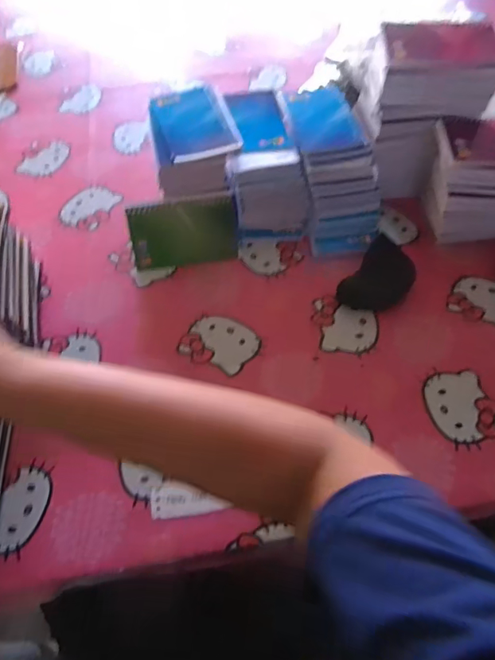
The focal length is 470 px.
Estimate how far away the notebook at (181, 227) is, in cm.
59.0
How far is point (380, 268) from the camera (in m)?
0.555
